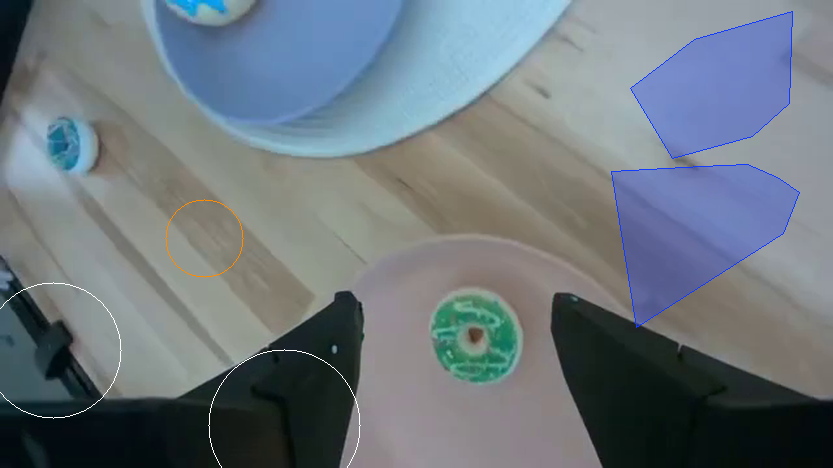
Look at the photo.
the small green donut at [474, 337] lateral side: Right.
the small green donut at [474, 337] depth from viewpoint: 8.5 inches.
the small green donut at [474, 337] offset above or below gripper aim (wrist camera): Down 2.7 inches.
